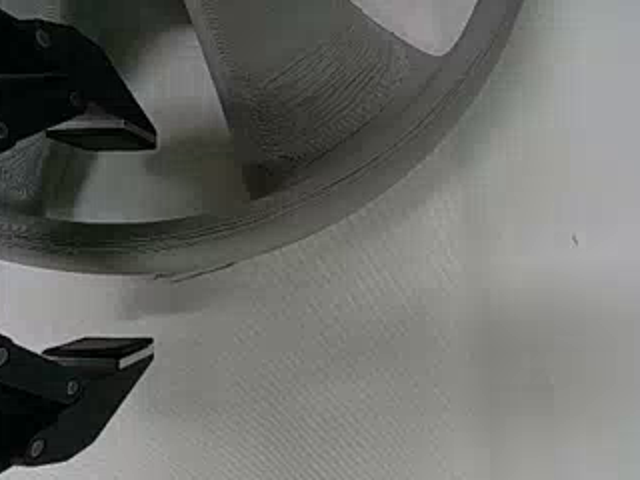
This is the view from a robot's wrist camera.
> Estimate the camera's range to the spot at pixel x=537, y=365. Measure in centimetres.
Roughly 18 cm
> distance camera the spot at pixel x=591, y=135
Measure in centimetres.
Roughly 19 cm
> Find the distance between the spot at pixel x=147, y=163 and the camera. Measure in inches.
Roughly 7 in
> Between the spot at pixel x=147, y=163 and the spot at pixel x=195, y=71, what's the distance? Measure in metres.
Roughly 0.04 m
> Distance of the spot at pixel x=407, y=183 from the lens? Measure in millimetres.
Roughly 184 mm
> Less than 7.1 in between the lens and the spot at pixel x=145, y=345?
Yep
